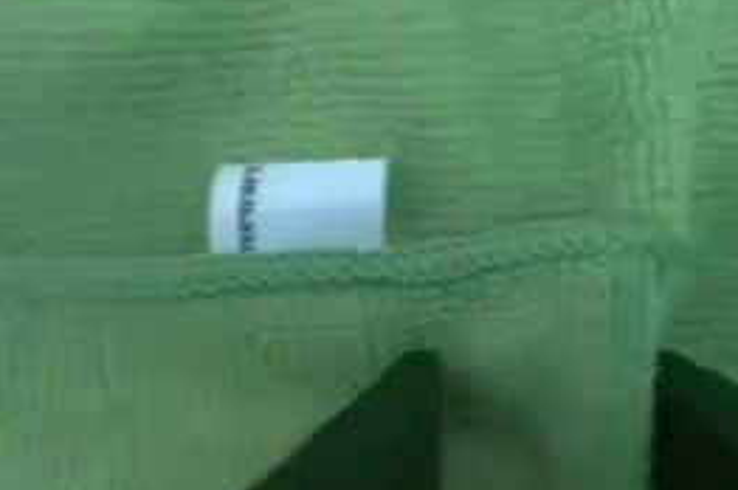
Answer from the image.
### will need to grip the small white tag, how wide is it
(in inches) Return JSON.
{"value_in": 0.4}

### Quick one: depth of the small white tag in inches? Return JSON.
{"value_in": 4.2}

### Before I go further, how long is the small white tag in inches? Return JSON.
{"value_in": 0.8}

